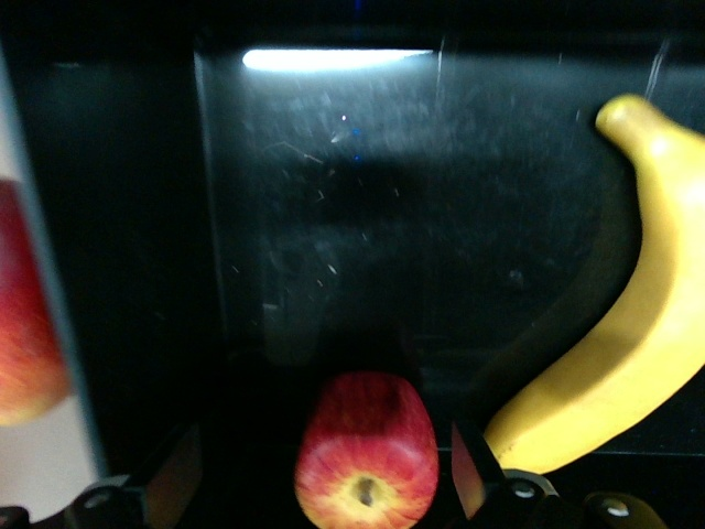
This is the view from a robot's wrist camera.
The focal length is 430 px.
From the camera's own point of view, is the banana toward its right or left?
Right
If a vertical line swept across the image from left to right, which would it hit last: the banana or the apple?
The banana
Which of the banana or the apple has the larger y coordinate if y increases downward in the image?
The apple
